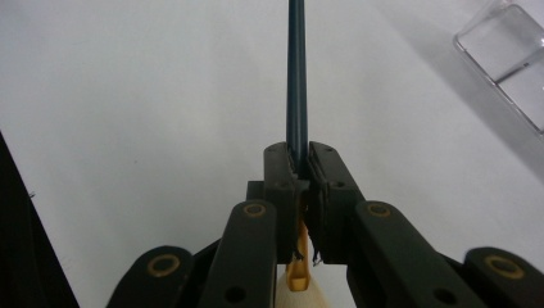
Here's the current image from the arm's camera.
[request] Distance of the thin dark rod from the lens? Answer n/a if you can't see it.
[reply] 0.105 m
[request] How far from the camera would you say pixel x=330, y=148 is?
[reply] 0.106 m
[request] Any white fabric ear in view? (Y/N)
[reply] N
